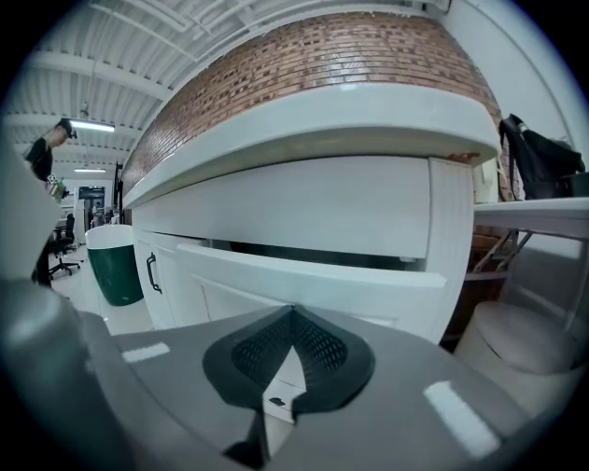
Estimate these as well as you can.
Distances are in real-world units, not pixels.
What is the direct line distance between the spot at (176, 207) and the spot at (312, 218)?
25.7 centimetres.

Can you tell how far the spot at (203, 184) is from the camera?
17.6 centimetres.

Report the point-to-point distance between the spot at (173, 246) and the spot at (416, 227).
39.2 centimetres.

